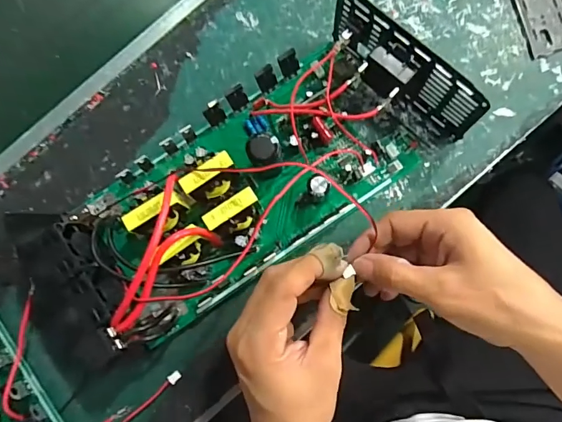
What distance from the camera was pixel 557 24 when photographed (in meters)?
0.335

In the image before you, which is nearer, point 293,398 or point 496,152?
point 293,398

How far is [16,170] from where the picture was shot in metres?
0.369

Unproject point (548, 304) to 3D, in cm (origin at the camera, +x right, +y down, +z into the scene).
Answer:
(15.6, 5.4, 23.3)

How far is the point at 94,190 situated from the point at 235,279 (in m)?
0.143

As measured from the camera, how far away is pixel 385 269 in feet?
0.855

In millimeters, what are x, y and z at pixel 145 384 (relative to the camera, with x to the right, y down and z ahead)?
(-109, 140, 335)

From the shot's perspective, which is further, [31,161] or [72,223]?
[31,161]

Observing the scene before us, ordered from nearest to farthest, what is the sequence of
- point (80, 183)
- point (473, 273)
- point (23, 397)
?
point (473, 273)
point (23, 397)
point (80, 183)

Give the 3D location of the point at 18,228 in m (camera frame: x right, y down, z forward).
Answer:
(-0.182, 0.012, 0.293)

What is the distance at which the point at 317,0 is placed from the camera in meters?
0.360

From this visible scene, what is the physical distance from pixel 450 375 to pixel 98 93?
0.462 metres

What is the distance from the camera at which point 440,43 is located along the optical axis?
344mm

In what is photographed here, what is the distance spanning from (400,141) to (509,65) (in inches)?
4.29

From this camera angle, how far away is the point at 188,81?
362 mm

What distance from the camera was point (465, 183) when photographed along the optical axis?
32.7cm

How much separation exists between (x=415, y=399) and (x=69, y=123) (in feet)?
1.461

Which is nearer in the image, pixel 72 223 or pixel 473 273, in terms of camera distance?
pixel 473 273

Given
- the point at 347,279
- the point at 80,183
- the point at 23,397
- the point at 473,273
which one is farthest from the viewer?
the point at 80,183

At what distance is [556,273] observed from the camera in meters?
0.519

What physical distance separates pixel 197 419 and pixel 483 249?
244 mm

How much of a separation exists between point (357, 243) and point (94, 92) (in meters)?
0.268

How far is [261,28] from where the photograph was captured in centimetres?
36.3
